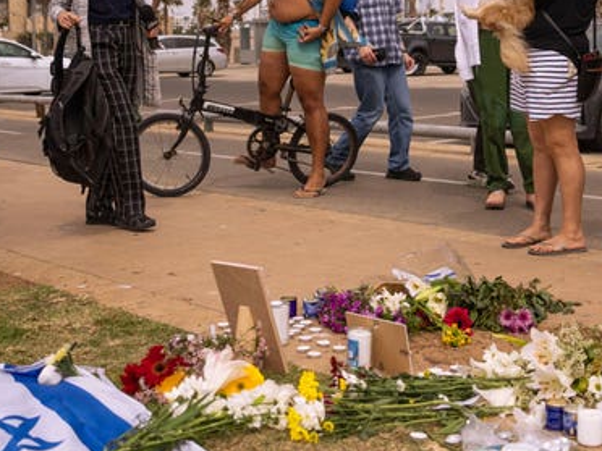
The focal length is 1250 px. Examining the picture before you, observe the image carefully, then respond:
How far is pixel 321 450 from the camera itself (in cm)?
359

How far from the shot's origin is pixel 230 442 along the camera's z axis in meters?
3.68

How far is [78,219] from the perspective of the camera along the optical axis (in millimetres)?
8349

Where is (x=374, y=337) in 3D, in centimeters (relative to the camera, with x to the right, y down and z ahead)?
(25, 38, 425)

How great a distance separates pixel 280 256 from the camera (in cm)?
667

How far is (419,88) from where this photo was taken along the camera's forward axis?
30069 millimetres

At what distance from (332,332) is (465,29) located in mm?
4694

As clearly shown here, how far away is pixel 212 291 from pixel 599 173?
6.16 m

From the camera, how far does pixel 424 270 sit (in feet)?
17.4

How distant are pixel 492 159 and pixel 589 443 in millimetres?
5391

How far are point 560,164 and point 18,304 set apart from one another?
2.83m

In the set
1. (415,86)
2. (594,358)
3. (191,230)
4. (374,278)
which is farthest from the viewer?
(415,86)

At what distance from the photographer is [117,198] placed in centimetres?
778

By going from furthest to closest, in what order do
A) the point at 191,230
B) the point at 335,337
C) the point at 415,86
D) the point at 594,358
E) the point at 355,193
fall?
the point at 415,86
the point at 355,193
the point at 191,230
the point at 335,337
the point at 594,358

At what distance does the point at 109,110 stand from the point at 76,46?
470 millimetres

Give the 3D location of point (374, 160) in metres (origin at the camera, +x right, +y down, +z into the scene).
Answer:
(0.73, -0.64, 12.33)

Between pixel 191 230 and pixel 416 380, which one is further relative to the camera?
pixel 191 230

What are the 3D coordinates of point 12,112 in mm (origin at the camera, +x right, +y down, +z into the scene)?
(-5385, -2140, 24118)

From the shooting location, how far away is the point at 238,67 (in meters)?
54.7

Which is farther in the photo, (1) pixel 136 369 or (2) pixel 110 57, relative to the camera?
(2) pixel 110 57

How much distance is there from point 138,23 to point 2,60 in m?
20.3

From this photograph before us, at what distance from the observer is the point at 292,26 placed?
919cm

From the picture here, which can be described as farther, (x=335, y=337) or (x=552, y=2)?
(x=552, y=2)
